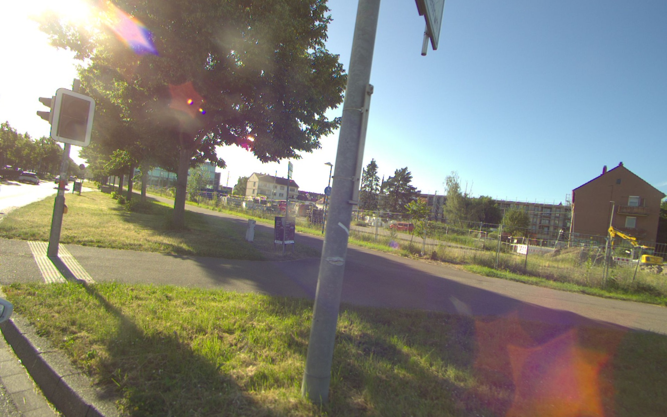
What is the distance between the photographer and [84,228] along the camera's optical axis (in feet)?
35.3

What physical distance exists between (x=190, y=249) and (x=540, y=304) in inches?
373

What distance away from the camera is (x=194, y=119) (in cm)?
1197

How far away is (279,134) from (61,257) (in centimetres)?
714

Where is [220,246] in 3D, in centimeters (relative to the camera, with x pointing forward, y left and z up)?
(1133, 379, -90)

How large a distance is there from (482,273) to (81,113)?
1255cm

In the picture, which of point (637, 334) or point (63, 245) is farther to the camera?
point (63, 245)

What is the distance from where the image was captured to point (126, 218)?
16253 millimetres

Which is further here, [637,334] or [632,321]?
[632,321]

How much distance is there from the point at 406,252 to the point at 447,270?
4.20m

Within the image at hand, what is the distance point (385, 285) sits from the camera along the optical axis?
339 inches

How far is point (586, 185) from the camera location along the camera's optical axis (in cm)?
4969

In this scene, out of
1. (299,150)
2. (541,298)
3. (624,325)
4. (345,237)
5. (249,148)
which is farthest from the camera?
(249,148)

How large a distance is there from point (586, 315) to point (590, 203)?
5176 centimetres

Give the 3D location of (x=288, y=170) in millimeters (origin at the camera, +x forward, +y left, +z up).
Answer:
(11319, 1538, 1503)

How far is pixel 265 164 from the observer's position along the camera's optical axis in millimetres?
14509

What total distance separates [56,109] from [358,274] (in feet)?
25.0

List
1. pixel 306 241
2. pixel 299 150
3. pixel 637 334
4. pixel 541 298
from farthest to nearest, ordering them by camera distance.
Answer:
pixel 306 241 > pixel 299 150 > pixel 541 298 > pixel 637 334

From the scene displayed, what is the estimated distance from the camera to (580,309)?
861 cm

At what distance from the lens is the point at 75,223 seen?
11.7 m

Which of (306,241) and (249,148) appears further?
(306,241)

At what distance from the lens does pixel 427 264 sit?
45.1 feet

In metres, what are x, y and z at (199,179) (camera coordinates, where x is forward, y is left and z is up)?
(54.65, 21.56, 5.83)
